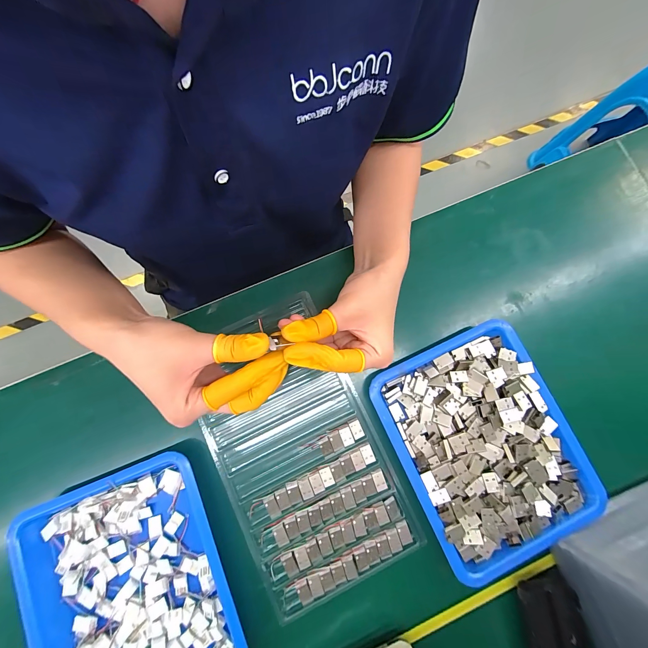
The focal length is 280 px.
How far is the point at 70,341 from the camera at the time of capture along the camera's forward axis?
112.6 centimetres

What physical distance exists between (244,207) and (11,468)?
1.215 ft

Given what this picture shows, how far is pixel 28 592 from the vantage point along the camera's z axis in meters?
0.258

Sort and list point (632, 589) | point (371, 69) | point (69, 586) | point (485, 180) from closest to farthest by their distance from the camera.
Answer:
point (371, 69) → point (632, 589) → point (69, 586) → point (485, 180)

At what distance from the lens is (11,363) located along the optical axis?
1.080 m

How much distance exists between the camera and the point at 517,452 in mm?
282

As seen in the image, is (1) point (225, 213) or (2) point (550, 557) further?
(2) point (550, 557)

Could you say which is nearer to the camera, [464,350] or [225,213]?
[225,213]

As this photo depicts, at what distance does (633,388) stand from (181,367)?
2.100ft

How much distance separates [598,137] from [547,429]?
159.9cm

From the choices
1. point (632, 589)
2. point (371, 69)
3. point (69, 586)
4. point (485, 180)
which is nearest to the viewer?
point (371, 69)

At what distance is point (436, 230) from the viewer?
0.356 m

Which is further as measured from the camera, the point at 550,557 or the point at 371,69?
the point at 550,557

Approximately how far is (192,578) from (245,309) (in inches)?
10.76

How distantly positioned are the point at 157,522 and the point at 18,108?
0.340 m

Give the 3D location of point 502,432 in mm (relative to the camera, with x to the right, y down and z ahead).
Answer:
(182, 110, 290)

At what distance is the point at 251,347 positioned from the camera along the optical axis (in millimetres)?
193

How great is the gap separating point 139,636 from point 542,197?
0.668 meters

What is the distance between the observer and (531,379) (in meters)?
0.298

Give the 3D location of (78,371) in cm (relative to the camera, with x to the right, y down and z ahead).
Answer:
(-26.9, 5.2, 31.2)

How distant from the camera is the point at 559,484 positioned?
0.938ft

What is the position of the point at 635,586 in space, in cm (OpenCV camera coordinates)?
(24.2, 20.4, 22.1)

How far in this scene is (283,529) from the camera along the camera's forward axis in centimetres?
28.7
